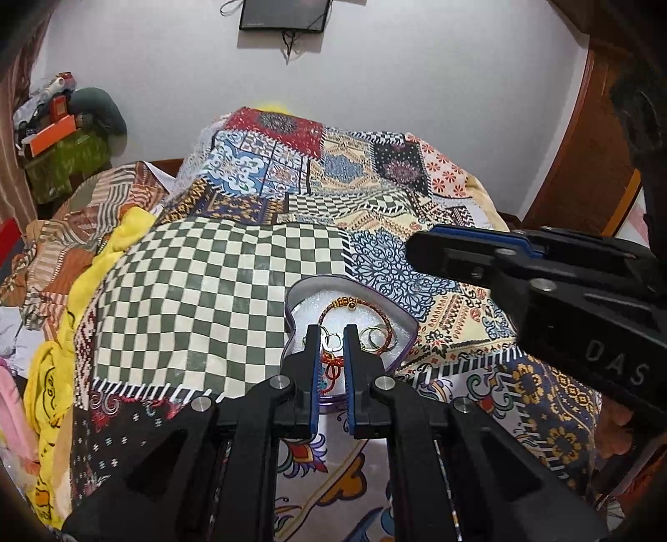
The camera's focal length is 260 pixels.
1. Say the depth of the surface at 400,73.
103.0 cm
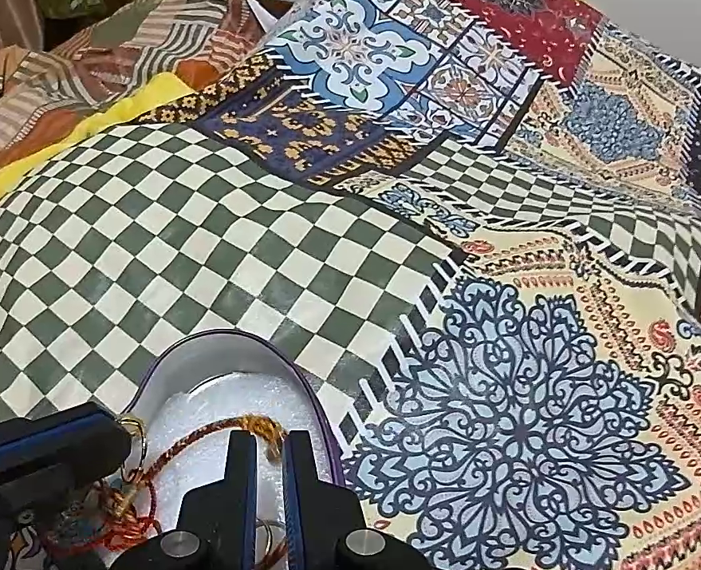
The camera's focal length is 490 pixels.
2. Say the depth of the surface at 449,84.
40.0 cm
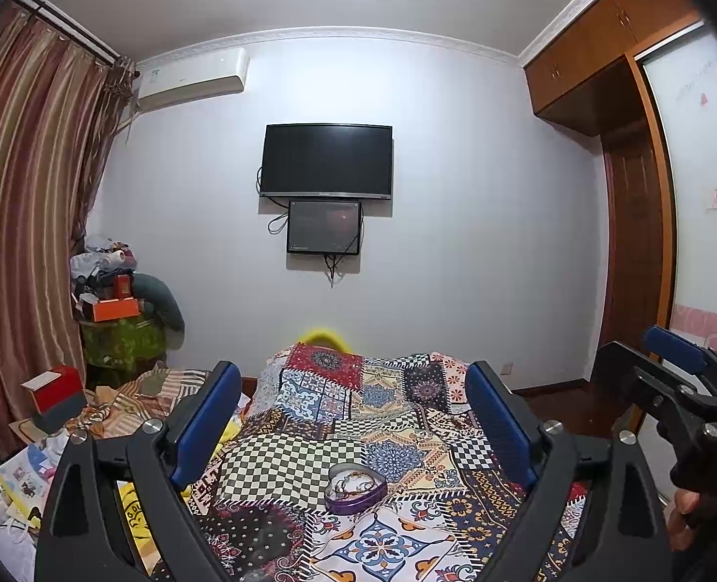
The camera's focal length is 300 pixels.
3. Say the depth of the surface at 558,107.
136.5 cm
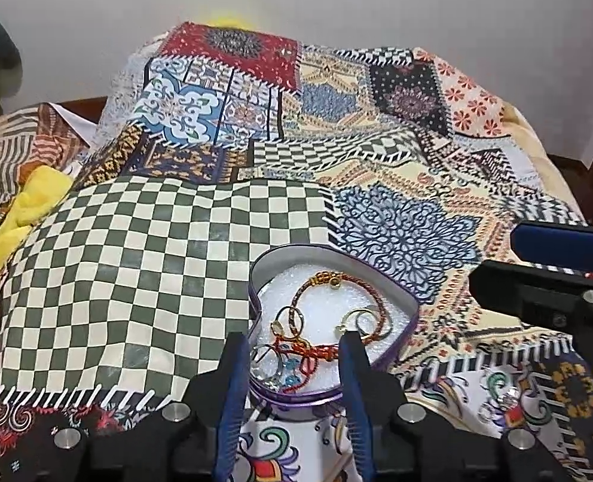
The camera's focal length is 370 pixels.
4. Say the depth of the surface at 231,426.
8.0 cm
